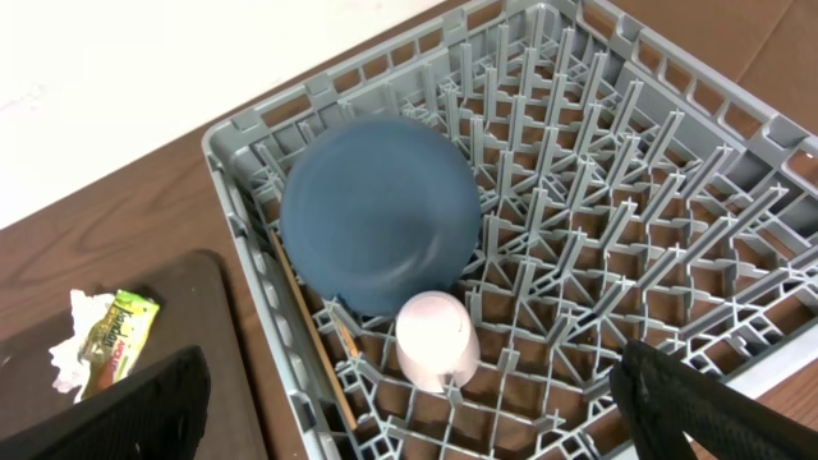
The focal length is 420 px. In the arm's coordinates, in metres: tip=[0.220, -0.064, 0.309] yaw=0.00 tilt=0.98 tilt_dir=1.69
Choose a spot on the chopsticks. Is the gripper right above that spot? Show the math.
Chopsticks: at (313, 335)
Where the gripper would land: (466, 450)
Offset right in the picture ≈ -0.144 m
Offset up in the picture ≈ 0.102 m
Picture right, in the arm's axes = (cos(yaw), sin(yaw)) = (cos(0.00), sin(0.00)) = (1.000, 0.000)
Picture up, in the arm's axes = (-sin(yaw), cos(yaw)) = (0.000, 1.000)
Move = offset right × picture right + offset up × picture up = -0.144 × (1.000, 0.000) + 0.102 × (0.000, 1.000) = (-0.144, 0.102) m
Target = tip + move = (0.220, -0.064) + (-0.144, 0.102) = (0.076, 0.038) m
Length of the move = √((-0.144)² + 0.102²) = 0.176 m
Lined up (within 0.02 m)? 0.176 ≥ 0.02, so no
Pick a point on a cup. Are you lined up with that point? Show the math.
Cup: at (437, 335)
Where the gripper would land: (466, 450)
Offset right in the picture ≈ -0.012 m
Offset up in the picture ≈ 0.071 m
Picture right, in the arm's axes = (cos(yaw), sin(yaw)) = (cos(0.00), sin(0.00)) = (1.000, 0.000)
Picture up, in the arm's axes = (-sin(yaw), cos(yaw)) = (0.000, 1.000)
Move = offset right × picture right + offset up × picture up = -0.012 × (1.000, 0.000) + 0.071 × (0.000, 1.000) = (-0.012, 0.071) m
Target = tip + move = (0.220, -0.064) + (-0.012, 0.071) = (0.208, 0.007) m
Length of the move = √((-0.012)² + 0.071²) = 0.072 m
Lined up (within 0.02 m)? 0.072 ≥ 0.02, so no
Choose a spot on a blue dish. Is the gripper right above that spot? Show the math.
Blue dish: at (380, 211)
Where the gripper would land: (466, 450)
Offset right in the picture ≈ -0.057 m
Offset up in the picture ≈ 0.179 m
Picture right, in the arm's axes = (cos(yaw), sin(yaw)) = (cos(0.00), sin(0.00)) = (1.000, 0.000)
Picture up, in the arm's axes = (-sin(yaw), cos(yaw)) = (0.000, 1.000)
Move = offset right × picture right + offset up × picture up = -0.057 × (1.000, 0.000) + 0.179 × (0.000, 1.000) = (-0.057, 0.179) m
Target = tip + move = (0.220, -0.064) + (-0.057, 0.179) = (0.163, 0.115) m
Length of the move = √((-0.057)² + 0.179²) = 0.188 m
Lined up (within 0.02 m)? 0.188 ≥ 0.02, so no
